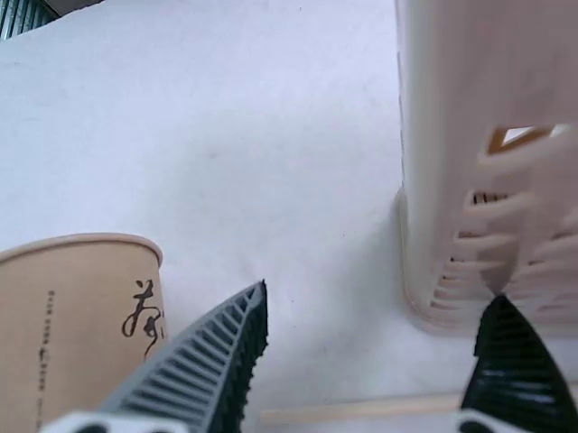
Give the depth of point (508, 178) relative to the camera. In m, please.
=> 0.074 m
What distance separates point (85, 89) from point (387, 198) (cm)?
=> 22.1 cm
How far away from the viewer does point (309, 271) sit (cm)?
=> 18.7 cm
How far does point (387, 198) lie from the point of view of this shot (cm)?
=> 19.2 cm
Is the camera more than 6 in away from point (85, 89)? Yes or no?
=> Yes
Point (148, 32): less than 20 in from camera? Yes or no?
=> Yes
